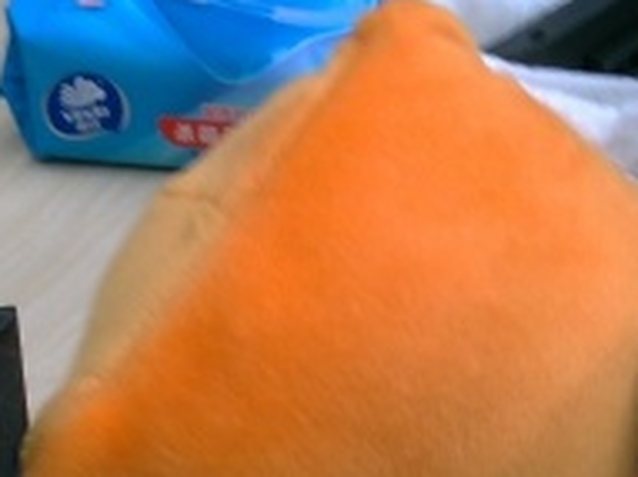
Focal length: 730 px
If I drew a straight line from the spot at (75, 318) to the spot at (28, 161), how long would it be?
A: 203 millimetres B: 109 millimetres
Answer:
B: 109 millimetres
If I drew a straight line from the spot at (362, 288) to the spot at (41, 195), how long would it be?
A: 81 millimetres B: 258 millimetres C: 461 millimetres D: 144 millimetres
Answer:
B: 258 millimetres
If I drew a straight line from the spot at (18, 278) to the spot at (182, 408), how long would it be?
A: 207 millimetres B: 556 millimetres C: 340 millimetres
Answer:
A: 207 millimetres
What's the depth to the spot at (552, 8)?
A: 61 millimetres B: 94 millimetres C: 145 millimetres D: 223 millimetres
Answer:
C: 145 millimetres
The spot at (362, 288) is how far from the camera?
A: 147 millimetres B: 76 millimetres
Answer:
B: 76 millimetres
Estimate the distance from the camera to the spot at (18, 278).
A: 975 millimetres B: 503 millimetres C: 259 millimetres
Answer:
C: 259 millimetres
